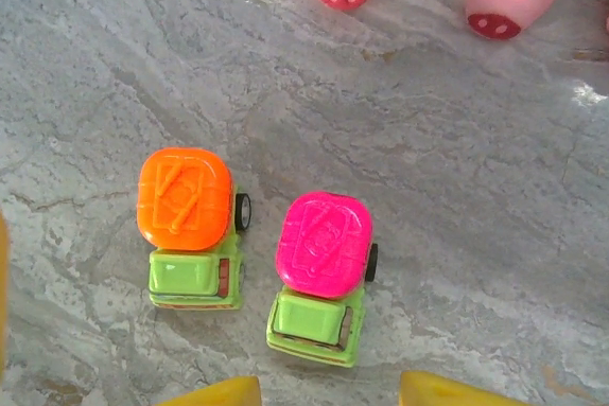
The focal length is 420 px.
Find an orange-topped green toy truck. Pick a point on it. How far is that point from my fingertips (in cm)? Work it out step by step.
Where the fingertips would meet: pixel (330, 393), depth ≈ 9.3 cm
Orange-topped green toy truck: pixel (193, 214), depth ≈ 11.4 cm
Forward = object depth - fingertip depth = 11.4 - 9.3 = 2.1 cm
Right of the fingertips ≈ -3.7 cm
Down from the fingertips ≈ -4.2 cm
Straight-line distance = sqrt(forward^2 + right^2 + down^2) = sqrt(2.1^2 + (-3.7)^2 + (-4.2)^2) = 6.0 cm
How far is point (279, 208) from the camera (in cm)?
14.9
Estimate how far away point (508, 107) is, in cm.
14.6
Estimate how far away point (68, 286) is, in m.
0.15
